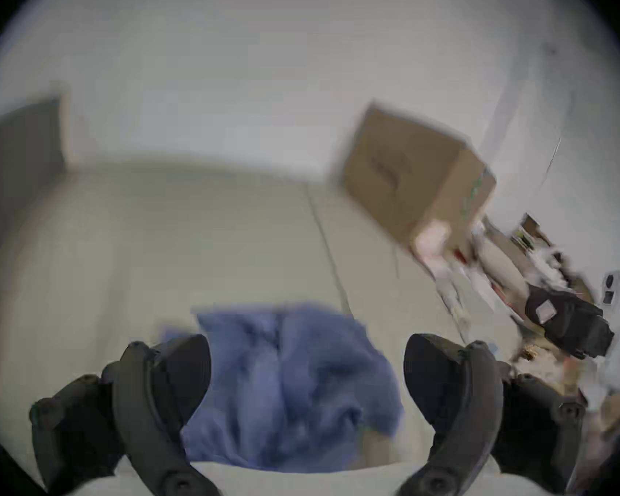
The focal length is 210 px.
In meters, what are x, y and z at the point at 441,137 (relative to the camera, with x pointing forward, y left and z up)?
(0.620, -0.506, 0.421)

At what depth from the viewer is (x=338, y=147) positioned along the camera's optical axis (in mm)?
1030

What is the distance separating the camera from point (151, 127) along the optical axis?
0.618 m

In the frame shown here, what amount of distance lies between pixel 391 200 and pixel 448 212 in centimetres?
25.9

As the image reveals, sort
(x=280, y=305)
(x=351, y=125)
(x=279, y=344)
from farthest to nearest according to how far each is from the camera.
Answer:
(x=351, y=125)
(x=280, y=305)
(x=279, y=344)

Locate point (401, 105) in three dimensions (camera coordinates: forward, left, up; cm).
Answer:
(96.3, -54.1, 83.9)

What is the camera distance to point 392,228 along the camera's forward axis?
2.853ft

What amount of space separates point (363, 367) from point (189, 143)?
3.332 feet

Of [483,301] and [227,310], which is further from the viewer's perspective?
[483,301]

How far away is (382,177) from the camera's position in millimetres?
913

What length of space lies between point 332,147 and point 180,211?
821 millimetres

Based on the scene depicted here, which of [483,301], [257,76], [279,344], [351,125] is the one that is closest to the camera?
[279,344]

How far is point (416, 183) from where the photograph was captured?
0.751m

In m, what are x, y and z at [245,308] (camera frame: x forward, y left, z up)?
(0.381, 0.124, -0.118)

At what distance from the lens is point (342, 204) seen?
995 millimetres

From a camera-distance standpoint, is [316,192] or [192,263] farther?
[316,192]

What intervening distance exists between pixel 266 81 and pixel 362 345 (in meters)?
1.008

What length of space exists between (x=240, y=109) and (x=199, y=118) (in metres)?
0.182

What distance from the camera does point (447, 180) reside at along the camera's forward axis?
631 mm

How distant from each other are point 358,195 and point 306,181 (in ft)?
0.941

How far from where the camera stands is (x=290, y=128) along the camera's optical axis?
2.892 feet

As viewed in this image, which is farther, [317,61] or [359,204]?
[359,204]

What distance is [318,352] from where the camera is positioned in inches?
13.26
